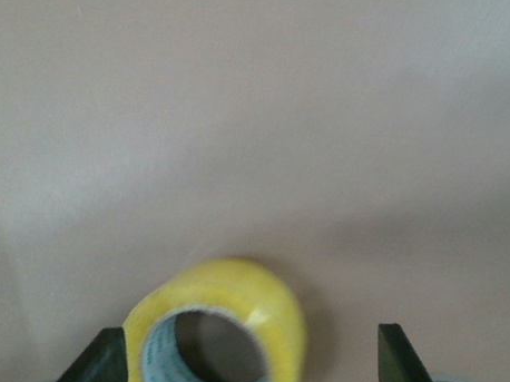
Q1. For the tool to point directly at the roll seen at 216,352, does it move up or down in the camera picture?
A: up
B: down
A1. B

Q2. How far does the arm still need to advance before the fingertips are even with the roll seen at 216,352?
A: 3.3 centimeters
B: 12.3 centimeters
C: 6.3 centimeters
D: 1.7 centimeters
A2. B

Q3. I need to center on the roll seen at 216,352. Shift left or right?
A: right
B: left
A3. B

